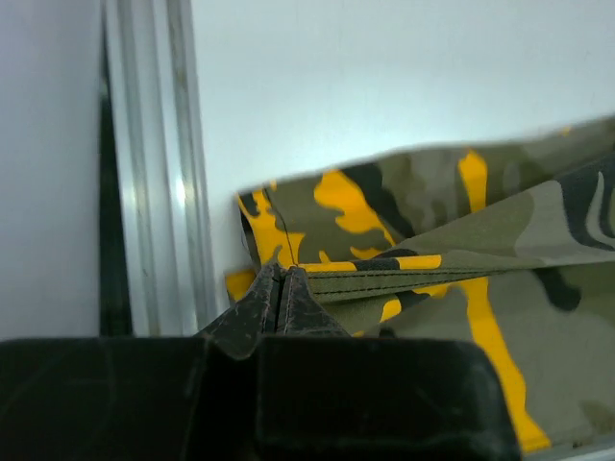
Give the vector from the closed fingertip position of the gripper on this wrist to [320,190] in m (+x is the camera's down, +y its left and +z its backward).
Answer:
(-0.047, -0.019, -0.109)

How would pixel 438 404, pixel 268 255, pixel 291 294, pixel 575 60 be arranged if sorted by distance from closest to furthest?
pixel 438 404, pixel 291 294, pixel 268 255, pixel 575 60

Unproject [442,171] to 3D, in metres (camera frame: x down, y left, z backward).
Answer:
(-0.045, -0.102, -0.271)

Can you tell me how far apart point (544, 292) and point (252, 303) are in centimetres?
27.5

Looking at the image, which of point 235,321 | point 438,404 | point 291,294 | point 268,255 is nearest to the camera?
point 438,404

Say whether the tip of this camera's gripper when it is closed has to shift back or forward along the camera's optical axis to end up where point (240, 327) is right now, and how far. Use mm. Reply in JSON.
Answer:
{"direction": "back", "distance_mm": 64}

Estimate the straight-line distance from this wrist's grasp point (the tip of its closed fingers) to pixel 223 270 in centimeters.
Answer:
11.4

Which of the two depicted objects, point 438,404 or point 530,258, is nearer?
point 438,404

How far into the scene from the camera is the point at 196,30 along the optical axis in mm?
248

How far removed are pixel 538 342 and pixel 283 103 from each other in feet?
0.85

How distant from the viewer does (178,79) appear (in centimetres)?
25.1

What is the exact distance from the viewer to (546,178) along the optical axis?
281 millimetres

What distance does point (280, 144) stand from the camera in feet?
0.85

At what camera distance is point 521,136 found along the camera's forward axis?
0.29m

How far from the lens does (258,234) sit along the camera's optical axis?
0.24 m

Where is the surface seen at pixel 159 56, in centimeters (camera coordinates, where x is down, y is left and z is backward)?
(-11.9, 9.4, -25.0)

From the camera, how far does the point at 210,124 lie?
25.0cm

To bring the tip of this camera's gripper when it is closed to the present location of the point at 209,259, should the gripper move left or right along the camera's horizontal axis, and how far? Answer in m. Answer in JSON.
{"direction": "left", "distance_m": 0.056}

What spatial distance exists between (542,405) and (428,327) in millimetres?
112

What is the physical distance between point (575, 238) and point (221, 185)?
0.819ft

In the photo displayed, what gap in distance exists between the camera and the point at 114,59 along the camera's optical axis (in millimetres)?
235

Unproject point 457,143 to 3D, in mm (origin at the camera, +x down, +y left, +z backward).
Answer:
(-67, -117, -279)

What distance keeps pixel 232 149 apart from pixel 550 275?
0.26 m

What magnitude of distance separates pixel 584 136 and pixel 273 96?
241mm

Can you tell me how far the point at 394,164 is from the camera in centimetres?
26.6

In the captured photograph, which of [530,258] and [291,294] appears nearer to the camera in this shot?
[291,294]
